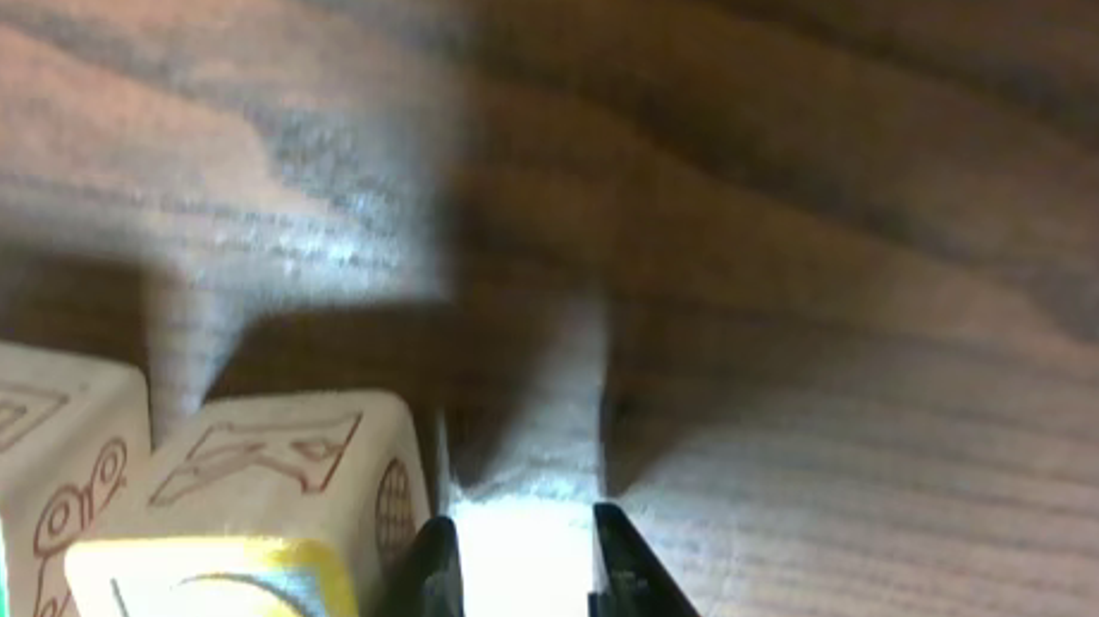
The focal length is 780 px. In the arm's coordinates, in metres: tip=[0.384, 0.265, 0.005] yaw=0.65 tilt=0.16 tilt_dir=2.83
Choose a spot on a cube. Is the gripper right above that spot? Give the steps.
Cube: at (228, 572)
Going straight down, the gripper lands at: (511, 521)
Error right in the picture ≈ -0.026 m
Error up in the picture ≈ 0.011 m (as if seen from straight overhead; perspective puts the point's pixel below the landing spot)
Picture right, in the arm's axes = (cos(yaw), sin(yaw)) = (cos(0.65), sin(0.65)) = (0.796, 0.605)
Picture up, in the arm's axes = (-sin(yaw), cos(yaw)) = (-0.605, 0.796)
Move = error right * picture right + error up * picture up = -0.026 * (0.796, 0.605) + 0.011 * (-0.605, 0.796) = (-0.027, -0.007) m
New position = tip + move = (0.384, 0.265) + (-0.027, -0.007) = (0.357, 0.258) m
Length of the move = sqrt((-0.027)^2 + (-0.007)^2) = 0.028 m
Lined up (within 0.02 m)? 0.028 >= 0.02, so no
